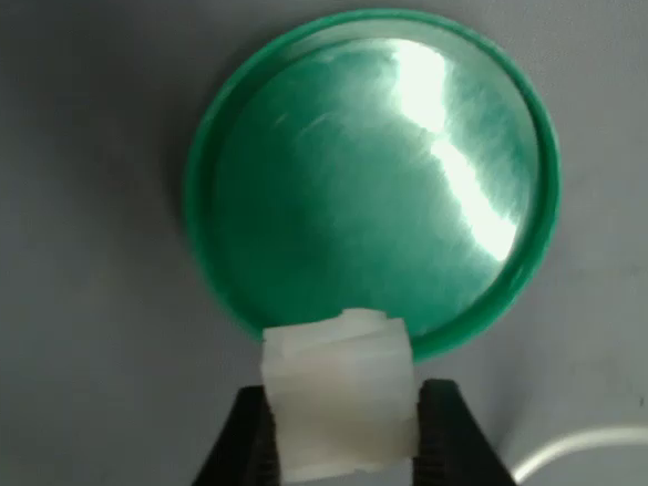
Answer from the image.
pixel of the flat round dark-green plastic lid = x=369, y=179
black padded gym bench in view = False
